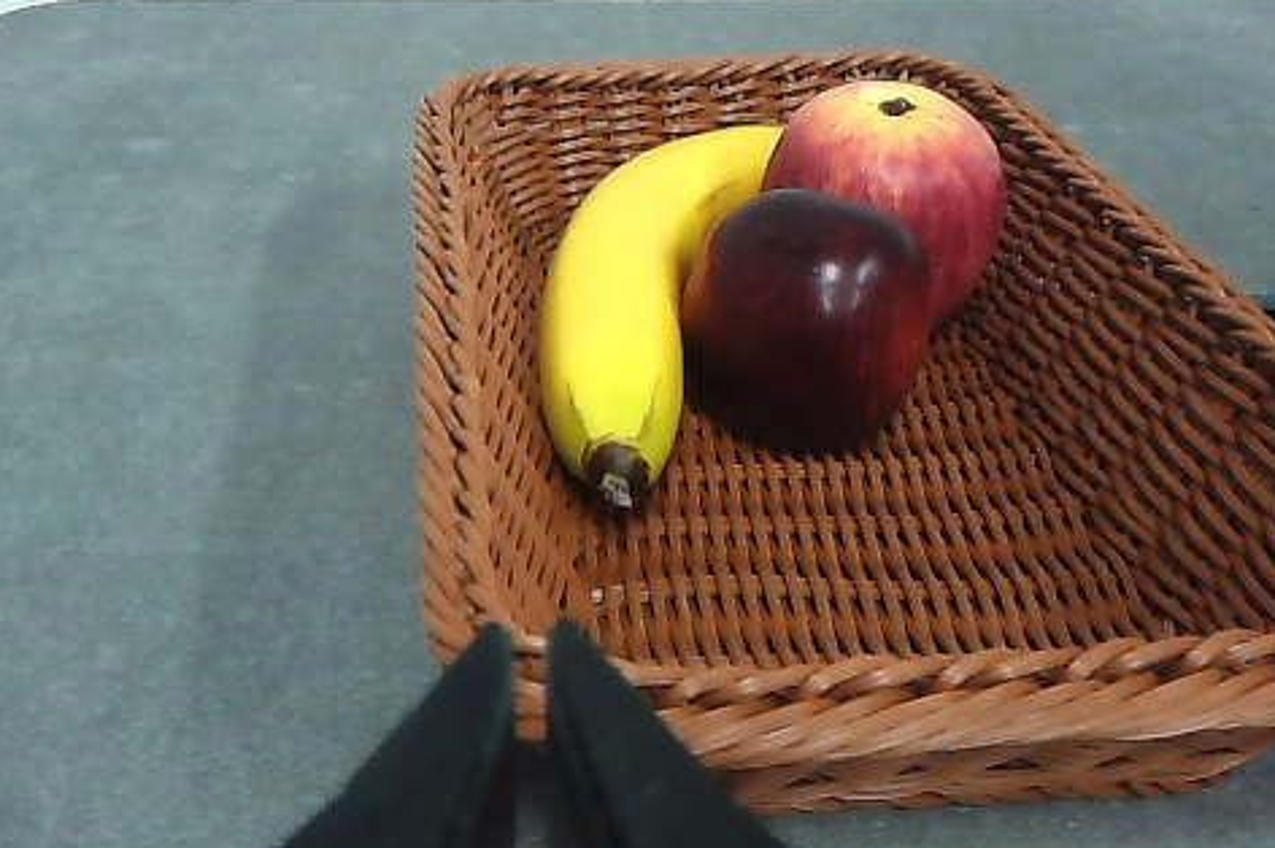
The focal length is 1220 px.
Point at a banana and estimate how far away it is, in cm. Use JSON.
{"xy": [625, 311], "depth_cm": 30.9}
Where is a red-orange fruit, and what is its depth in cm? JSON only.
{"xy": [895, 168], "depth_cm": 33.1}
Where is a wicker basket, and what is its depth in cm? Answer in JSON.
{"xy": [1106, 527], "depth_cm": 29.4}
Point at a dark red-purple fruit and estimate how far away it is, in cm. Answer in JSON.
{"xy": [809, 317], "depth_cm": 29.5}
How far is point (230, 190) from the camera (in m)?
0.488
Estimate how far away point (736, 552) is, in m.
0.291
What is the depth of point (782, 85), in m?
0.427
